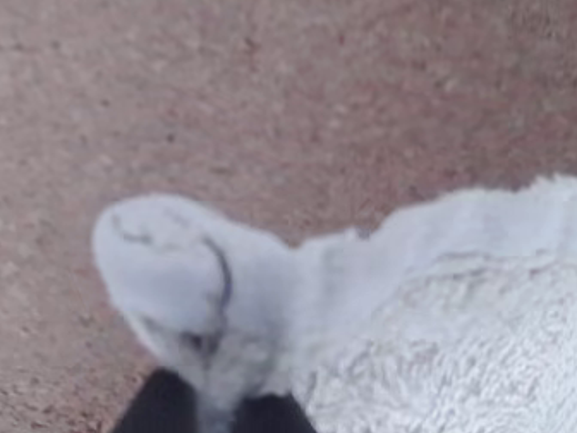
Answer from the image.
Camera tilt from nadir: 18°
